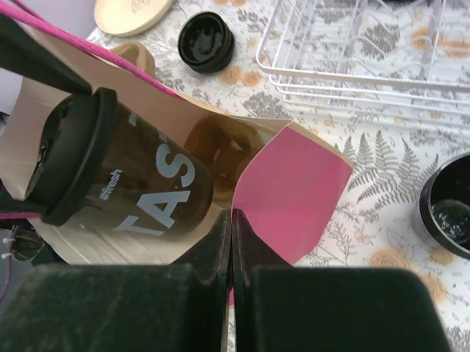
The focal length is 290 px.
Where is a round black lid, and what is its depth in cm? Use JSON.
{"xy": [206, 42], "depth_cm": 47.4}
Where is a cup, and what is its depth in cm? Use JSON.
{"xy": [110, 172], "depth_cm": 15.4}
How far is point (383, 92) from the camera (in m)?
0.386
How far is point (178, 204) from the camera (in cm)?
19.4
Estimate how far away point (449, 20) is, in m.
0.391
